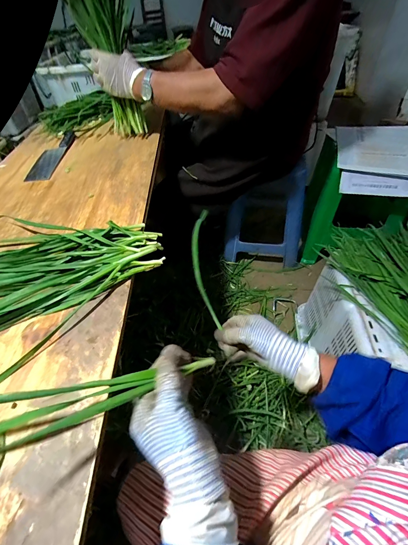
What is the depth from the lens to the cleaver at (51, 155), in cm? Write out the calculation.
Opposite edges: (69, 130), (35, 181)
Physical size parallel to the image plane ~ 17.6 cm
Size in pixels = sqrt((69 - 35)**2 + (181 - 130)**2) = 61 px
Focal length ~ 260 px
Distance = focal length * physical size / size in pixels = 260 * 17.6 / 61 = 75.0 cm
